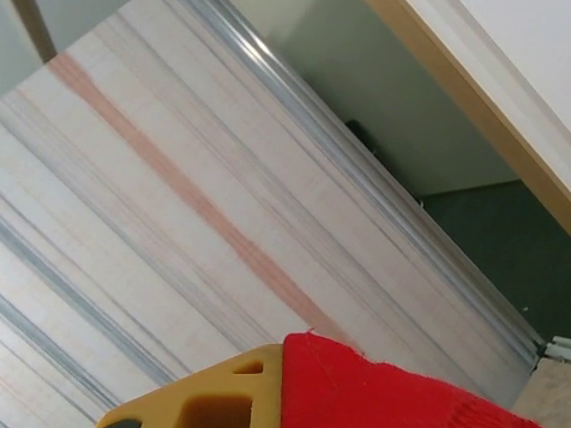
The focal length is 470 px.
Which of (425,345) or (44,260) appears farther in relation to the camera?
(425,345)

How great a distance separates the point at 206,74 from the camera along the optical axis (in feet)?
2.492

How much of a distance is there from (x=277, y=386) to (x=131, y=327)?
68.9 cm

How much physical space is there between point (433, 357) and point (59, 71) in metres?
0.782

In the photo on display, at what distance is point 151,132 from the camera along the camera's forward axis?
730mm

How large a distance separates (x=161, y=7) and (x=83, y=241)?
0.387 meters

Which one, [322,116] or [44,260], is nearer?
[44,260]

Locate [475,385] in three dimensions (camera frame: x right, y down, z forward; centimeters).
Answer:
(34.9, 31.4, 87.5)

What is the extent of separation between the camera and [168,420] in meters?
0.065

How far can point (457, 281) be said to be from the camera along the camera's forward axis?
0.866 meters

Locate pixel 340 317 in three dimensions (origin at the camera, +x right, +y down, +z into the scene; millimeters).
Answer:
(92, 174, 808)

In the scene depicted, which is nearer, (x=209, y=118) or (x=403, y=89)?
(x=209, y=118)

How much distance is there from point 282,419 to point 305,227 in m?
0.735

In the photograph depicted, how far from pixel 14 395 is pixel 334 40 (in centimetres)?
300.2

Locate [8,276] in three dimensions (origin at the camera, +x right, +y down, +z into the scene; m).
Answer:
(-0.387, 0.087, 0.661)

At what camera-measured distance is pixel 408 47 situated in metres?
0.639

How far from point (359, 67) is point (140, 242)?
282.9 centimetres

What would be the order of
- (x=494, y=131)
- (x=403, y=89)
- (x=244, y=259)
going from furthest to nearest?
(x=403, y=89) > (x=244, y=259) > (x=494, y=131)

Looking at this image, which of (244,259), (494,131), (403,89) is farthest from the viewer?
(403,89)

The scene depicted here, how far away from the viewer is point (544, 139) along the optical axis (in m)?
0.611

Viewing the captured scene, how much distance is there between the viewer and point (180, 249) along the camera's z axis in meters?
0.735

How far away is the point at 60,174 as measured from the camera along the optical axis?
687 millimetres

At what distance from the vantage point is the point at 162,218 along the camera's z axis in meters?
0.729
